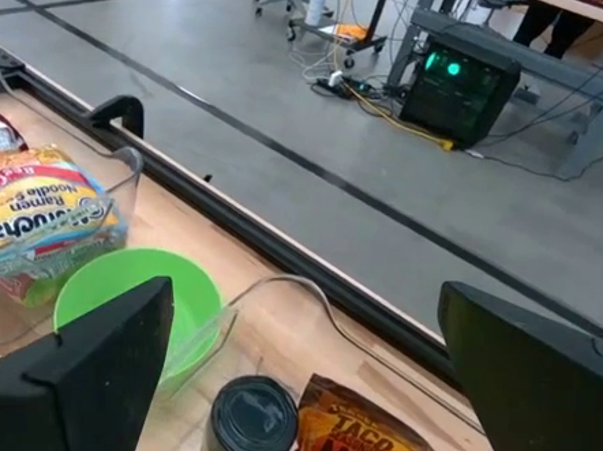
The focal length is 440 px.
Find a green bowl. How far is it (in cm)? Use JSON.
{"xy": [120, 269], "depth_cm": 36.4}
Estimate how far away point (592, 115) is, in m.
2.816
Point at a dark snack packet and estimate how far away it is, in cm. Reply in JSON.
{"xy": [351, 432], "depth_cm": 25.2}
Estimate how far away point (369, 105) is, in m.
2.862
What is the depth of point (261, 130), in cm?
240.8
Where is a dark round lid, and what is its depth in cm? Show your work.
Location: (254, 413)
Opposite edges: (210, 420), (296, 420)
Size in pixels = 296 - 210 = 86 px
Real size ~ 4.3 cm
Distance = focal length * real size / size in pixels = 440 * 4.3 / 86 = 22.0 cm
